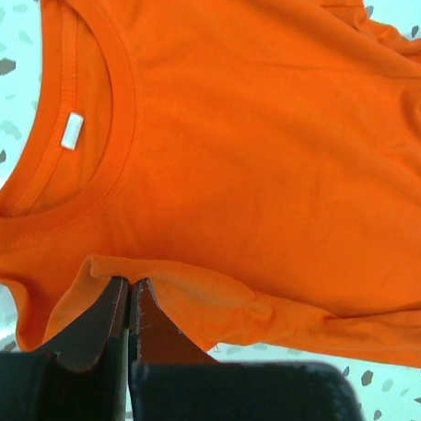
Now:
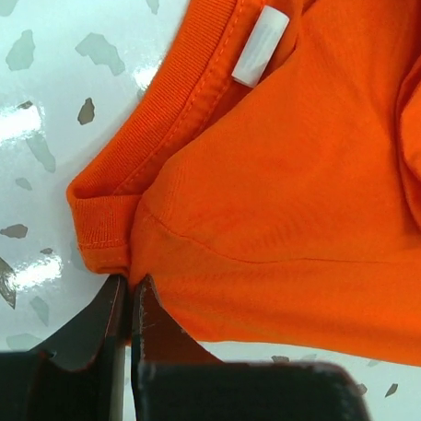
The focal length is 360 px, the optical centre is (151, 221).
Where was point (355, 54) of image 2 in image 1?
[139, 131]
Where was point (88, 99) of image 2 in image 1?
[3, 150]
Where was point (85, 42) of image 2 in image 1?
[2, 124]
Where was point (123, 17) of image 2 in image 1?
[21, 112]
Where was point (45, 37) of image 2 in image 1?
out of view
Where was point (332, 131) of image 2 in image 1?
[132, 168]
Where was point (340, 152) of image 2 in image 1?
[138, 180]
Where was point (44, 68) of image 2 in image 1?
out of view
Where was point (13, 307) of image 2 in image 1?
out of view
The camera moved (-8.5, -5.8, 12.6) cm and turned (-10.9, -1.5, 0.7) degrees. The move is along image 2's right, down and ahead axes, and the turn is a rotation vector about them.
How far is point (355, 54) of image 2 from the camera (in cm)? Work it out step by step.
In image 1: (139, 131)
Lens distortion: small
Without the rotation = (139, 131) rotated by (10.9, 1.5, -0.7) degrees = (146, 54)
Disparity in x = 146 − 355 = -209 px
Pixels from centre = 146 − 151 = -5 px
Depth = (focal length × move right − pixels from centre × move ahead) / disparity = (360 × (-8.5) − (-5) × 12.6) / (-209) = (-3060 − (-63)) / (-209) = -2997 / (-209) = 14.3 cm
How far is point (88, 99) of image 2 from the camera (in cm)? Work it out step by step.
In image 1: (3, 150)
Lens distortion: small
Without the rotation = (3, 150) rotated by (10.9, 1.5, -0.7) degrees = (4, 78)
Disparity in x = 4 − 88 = -84 px
Pixels from centre = 4 − 151 = -147 px
Depth = (focal length × move right − pixels from centre × move ahead) / disparity = (360 × (-8.5) − (-147) × 12.6) / (-84) = (-3060 − (-1852.2)) / (-84) = -1207.8 / (-84) = 14.4 cm
